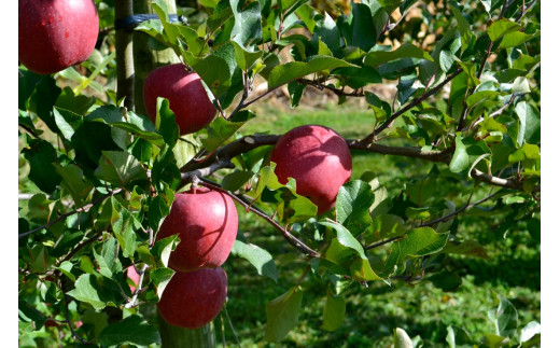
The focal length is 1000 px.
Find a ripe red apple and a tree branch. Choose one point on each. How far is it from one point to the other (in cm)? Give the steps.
Ripe red apple: pixel (313, 163), depth ~ 98.0 cm
Tree branch: pixel (264, 217), depth ~ 94.7 cm
Gap across the image ~ 7.1 cm
Depth gap = 98.0 - 94.7 = 3.3 cm
Straight-line distance = sqrt(gap across the image**2 + depth gap**2) = sqrt(7.1**2 + 3.3**2) = 7.8 cm
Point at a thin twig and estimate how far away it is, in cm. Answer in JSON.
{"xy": [71, 213], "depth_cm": 98.8}
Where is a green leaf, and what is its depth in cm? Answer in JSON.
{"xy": [303, 69], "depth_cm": 90.5}
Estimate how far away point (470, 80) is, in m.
1.022
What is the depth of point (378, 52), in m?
0.993
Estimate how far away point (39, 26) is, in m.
0.940
